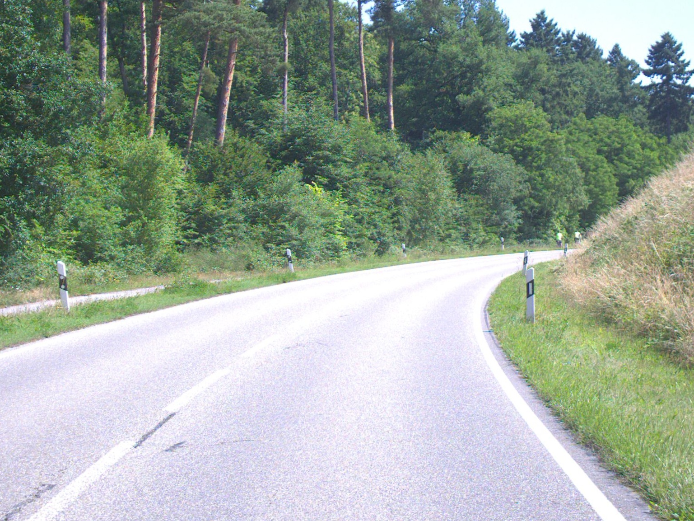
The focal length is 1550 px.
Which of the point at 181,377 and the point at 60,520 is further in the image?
the point at 181,377

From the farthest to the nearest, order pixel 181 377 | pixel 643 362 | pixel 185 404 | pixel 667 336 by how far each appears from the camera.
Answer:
pixel 667 336, pixel 643 362, pixel 181 377, pixel 185 404

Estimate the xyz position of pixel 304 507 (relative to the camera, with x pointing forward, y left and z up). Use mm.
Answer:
(8537, 236, -1354)

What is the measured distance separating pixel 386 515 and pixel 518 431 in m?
3.75

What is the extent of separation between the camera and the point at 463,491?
30.3 ft

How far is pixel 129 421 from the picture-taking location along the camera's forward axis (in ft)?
40.4

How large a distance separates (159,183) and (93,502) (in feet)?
174

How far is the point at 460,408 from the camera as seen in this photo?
13.5 meters

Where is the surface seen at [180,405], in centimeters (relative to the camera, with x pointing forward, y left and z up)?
(1342, 144, -125)

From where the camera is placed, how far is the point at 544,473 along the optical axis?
991 cm

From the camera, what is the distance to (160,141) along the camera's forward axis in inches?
2412

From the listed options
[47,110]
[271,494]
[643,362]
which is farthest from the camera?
[47,110]

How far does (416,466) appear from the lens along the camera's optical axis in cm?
1007

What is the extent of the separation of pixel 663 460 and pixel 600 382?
4.78 meters

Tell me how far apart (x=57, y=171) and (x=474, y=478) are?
37.7m

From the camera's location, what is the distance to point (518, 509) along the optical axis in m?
8.59

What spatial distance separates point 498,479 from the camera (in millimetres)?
9667

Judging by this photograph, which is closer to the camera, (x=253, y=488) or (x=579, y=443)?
(x=253, y=488)

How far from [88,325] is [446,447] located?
43.5 ft

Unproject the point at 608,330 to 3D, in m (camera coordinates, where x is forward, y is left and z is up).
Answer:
(22.67, -3.82, -1.02)

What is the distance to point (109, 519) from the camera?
324 inches

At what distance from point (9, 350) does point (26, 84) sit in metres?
25.5

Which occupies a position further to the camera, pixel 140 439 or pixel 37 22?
pixel 37 22
